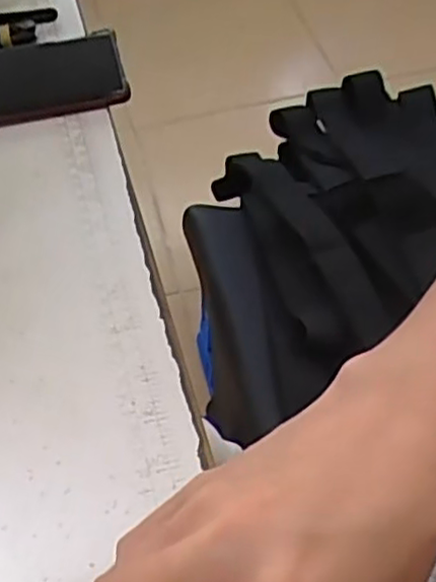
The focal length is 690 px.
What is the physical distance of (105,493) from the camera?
290mm

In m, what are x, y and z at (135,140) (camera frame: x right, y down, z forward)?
(-0.189, -0.332, 1.586)

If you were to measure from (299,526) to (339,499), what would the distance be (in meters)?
0.016

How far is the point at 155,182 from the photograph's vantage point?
61.57 inches

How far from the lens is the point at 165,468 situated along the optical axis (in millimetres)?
297

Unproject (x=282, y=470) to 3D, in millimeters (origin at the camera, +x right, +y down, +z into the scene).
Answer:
(19, 53, 201)

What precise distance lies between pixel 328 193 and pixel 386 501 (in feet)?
2.707

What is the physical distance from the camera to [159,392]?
323 mm

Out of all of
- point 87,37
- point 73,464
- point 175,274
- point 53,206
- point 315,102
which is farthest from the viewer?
point 175,274

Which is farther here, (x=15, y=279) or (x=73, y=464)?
(x=15, y=279)

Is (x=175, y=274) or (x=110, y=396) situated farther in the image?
(x=175, y=274)

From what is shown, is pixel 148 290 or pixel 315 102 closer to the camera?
pixel 148 290

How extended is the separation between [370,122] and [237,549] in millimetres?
1044

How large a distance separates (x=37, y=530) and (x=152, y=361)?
3.83 inches

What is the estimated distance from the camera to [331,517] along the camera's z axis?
0.184 metres

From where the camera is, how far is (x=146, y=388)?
1.064 feet

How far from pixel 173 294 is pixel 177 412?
102.1 centimetres

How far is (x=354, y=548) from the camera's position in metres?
0.180

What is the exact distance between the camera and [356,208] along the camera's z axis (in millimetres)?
944

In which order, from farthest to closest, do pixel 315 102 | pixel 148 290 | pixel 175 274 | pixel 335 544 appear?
1. pixel 175 274
2. pixel 315 102
3. pixel 148 290
4. pixel 335 544

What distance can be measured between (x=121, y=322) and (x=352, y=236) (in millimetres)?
617

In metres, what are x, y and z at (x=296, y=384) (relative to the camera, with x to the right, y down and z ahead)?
(0.094, 0.116, 0.841)

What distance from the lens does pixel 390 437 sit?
211 millimetres
